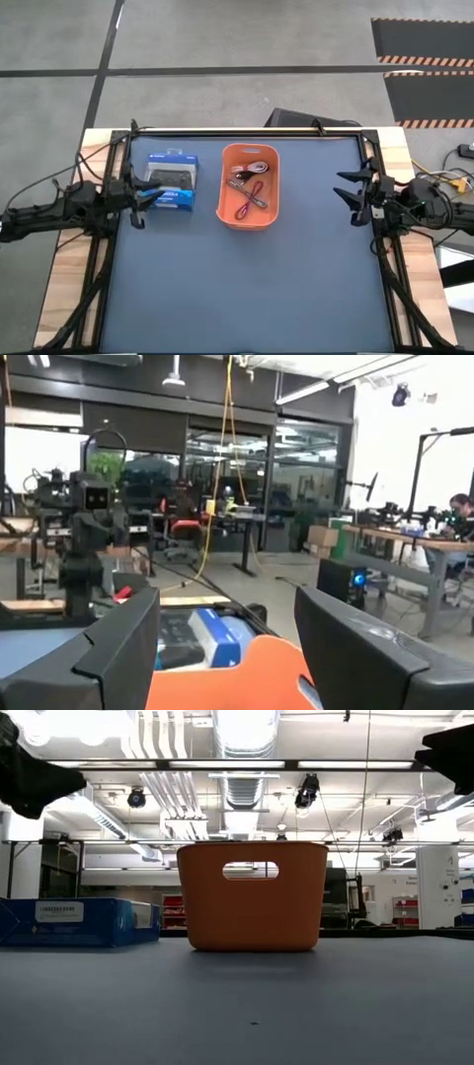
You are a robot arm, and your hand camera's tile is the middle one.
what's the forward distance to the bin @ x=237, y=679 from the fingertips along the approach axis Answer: Approximately 28 cm.
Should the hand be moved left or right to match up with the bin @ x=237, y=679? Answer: From what I can see, right.
